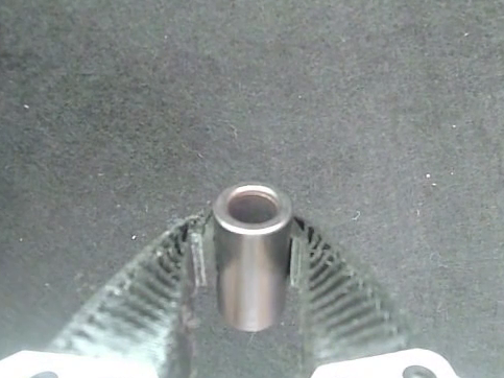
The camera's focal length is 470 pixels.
### How wide is the single dark sleeve where the fingers would close on it (cm)?
1.9

### how long is the thing, the single dark sleeve
(in cm)
4.1

